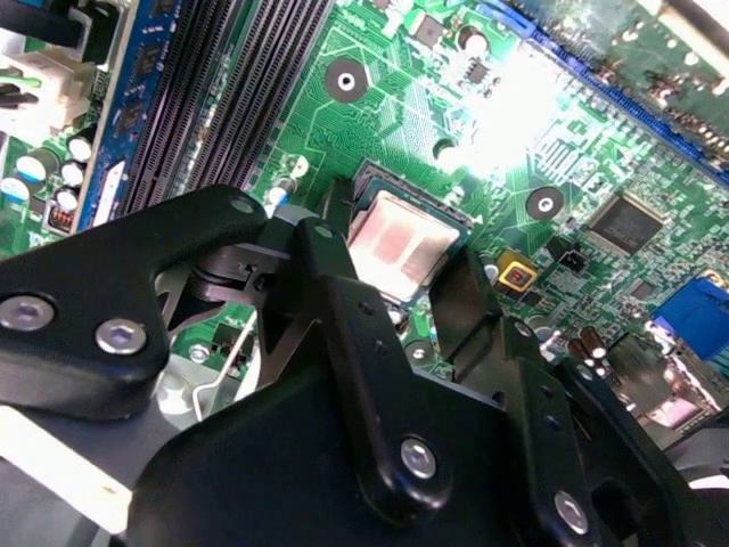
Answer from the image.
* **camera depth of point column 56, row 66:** 110 mm.
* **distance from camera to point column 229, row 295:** 109 mm.
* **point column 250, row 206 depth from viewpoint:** 109 mm.
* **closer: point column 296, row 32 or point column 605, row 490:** Point column 605, row 490.
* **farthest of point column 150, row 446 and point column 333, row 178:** Point column 333, row 178.
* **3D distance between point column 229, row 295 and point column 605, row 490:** 95 mm.
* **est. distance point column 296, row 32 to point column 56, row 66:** 60 mm.
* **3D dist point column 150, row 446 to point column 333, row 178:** 97 mm.
